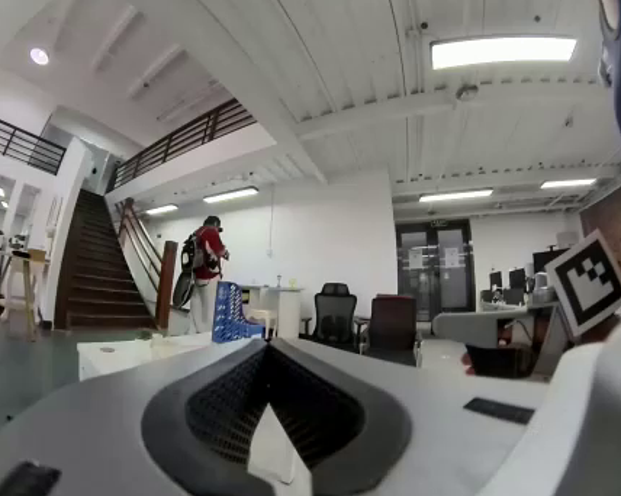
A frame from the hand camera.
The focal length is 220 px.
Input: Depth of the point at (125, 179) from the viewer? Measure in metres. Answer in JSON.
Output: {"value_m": 4.33}
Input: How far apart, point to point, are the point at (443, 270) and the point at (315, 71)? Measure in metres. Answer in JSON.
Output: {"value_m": 5.04}
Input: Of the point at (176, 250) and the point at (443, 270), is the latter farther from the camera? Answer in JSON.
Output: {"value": true}
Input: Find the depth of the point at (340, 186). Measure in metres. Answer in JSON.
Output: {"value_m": 3.43}
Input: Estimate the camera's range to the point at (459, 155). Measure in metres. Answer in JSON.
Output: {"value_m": 2.87}
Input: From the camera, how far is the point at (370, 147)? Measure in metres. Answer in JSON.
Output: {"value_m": 2.80}
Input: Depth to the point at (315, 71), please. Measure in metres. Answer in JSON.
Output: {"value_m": 1.62}
